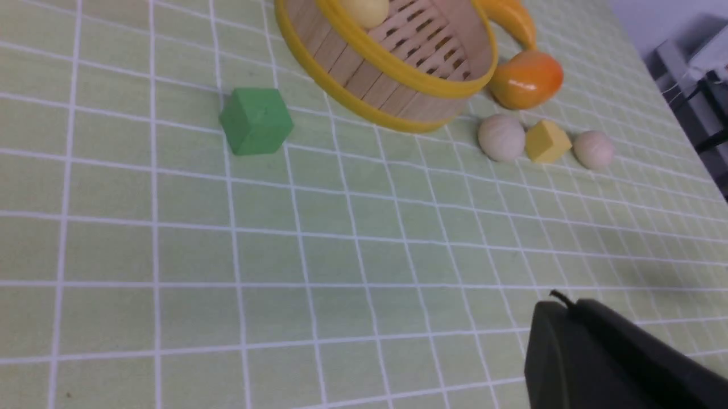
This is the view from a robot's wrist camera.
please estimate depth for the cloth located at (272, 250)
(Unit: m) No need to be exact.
Approximately 0.35m
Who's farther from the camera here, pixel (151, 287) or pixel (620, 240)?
Pixel (620, 240)
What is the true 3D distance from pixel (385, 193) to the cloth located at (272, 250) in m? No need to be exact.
Approximately 0.13m
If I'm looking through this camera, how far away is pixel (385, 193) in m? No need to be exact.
Approximately 0.44m
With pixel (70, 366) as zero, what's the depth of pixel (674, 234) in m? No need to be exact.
Approximately 0.49m
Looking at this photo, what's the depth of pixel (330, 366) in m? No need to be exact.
Approximately 0.33m
